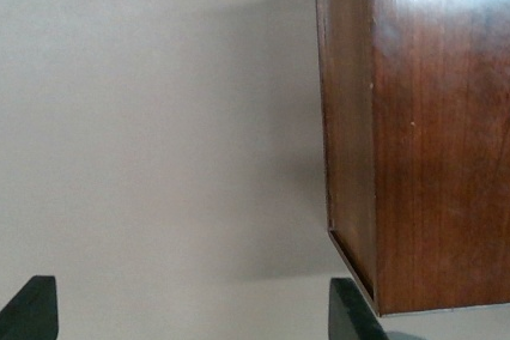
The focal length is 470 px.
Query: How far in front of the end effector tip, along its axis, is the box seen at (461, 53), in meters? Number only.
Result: 0.260
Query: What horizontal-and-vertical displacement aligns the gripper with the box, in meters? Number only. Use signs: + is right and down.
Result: 0.225, -0.106
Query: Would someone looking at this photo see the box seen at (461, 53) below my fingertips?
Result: no
